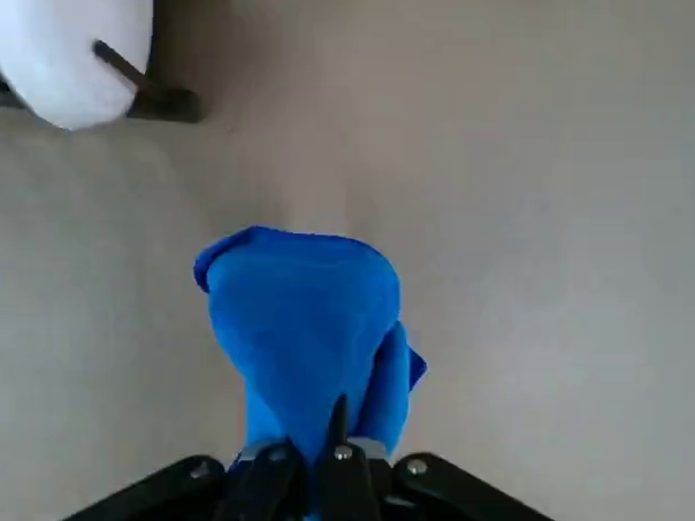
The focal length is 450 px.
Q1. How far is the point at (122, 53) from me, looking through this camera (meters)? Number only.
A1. 0.25

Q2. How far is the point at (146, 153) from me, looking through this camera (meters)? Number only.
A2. 0.34

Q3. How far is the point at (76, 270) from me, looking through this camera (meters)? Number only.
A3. 0.34

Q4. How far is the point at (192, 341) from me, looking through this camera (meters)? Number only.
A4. 0.35

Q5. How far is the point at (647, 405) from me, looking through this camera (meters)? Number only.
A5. 0.37

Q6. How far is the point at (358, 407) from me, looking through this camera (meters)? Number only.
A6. 0.16

